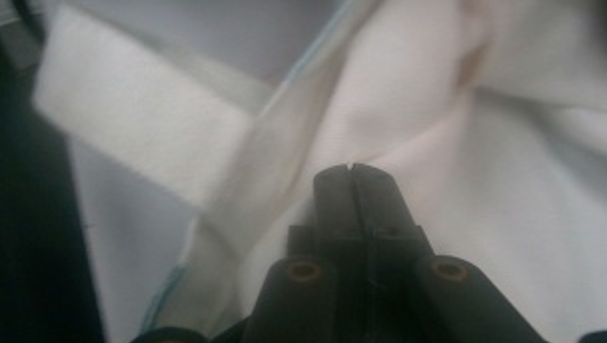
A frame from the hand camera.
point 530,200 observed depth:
150mm.
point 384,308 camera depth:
74mm.
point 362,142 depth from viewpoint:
101mm.
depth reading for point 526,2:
122mm.
